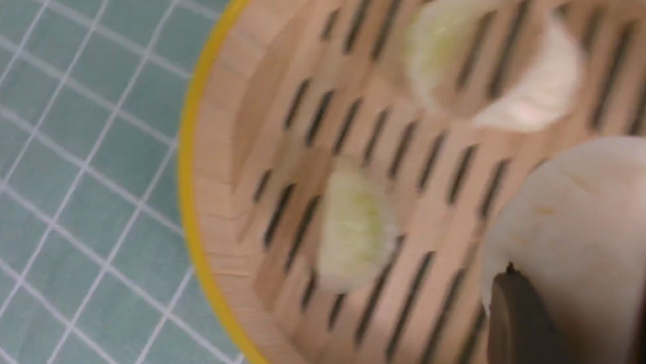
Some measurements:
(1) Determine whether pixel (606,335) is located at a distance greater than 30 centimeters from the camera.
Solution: No
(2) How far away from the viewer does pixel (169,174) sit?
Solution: 35.5 centimeters
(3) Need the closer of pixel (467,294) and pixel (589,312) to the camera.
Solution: Pixel (589,312)
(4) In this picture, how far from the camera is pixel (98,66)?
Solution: 39.3 centimeters
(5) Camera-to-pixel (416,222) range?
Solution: 26.2 centimeters
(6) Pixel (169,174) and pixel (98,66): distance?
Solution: 9.6 centimeters
